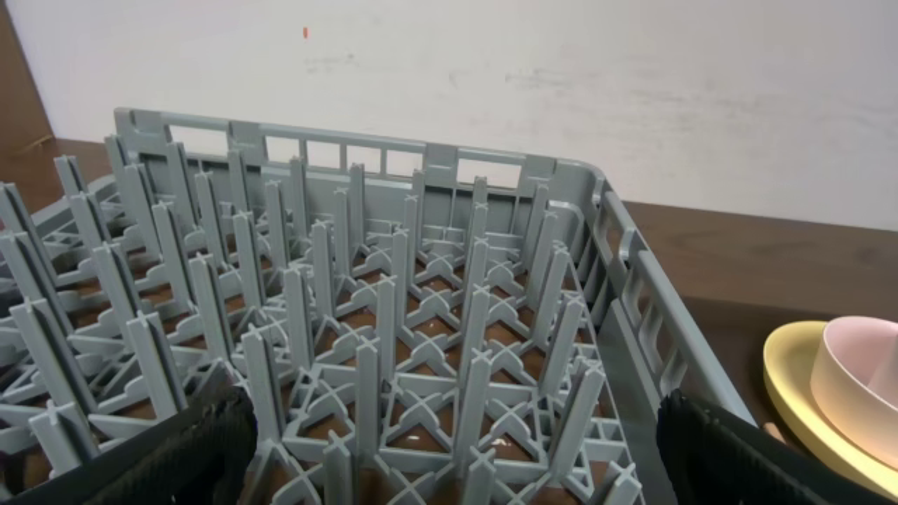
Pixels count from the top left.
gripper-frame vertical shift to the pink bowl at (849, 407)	Down 15 cm
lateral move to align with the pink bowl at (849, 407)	Right 26 cm
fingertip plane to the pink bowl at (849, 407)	15 cm
